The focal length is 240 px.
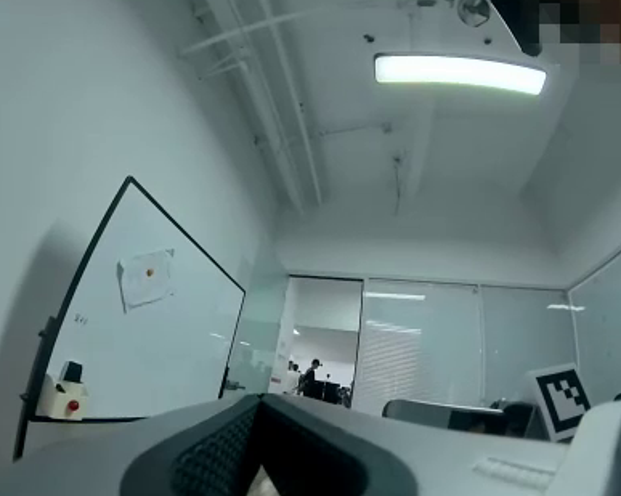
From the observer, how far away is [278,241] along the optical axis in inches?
125.23

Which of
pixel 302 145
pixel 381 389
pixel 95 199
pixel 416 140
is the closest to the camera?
pixel 95 199

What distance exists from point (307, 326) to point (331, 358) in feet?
1.534

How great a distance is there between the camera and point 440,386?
6.735 feet

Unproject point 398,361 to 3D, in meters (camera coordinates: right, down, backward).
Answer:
(0.902, 1.091, -2.213)

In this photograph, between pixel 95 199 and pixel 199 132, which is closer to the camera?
pixel 95 199

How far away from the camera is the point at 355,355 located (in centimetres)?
248.9

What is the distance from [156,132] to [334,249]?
2271 millimetres

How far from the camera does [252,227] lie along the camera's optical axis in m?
2.527

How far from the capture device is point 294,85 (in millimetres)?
1982

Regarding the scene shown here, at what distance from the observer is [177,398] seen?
92.4 cm

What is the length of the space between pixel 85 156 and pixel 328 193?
292.8cm

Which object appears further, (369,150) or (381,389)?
(369,150)

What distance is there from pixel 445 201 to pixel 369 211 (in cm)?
100.4

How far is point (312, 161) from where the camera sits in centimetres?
266.4

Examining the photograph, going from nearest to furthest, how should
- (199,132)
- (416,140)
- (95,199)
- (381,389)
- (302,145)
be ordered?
(95,199), (199,132), (381,389), (416,140), (302,145)

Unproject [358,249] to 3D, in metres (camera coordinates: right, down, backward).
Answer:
(0.579, 0.015, -2.949)

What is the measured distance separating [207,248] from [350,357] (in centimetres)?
192.6

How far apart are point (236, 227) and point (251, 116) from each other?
1218mm

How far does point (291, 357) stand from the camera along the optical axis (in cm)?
271.0

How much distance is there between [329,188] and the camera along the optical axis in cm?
334.0

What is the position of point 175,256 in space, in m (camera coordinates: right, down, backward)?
(-0.598, 0.025, -0.971)

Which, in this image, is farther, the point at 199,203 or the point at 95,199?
the point at 199,203
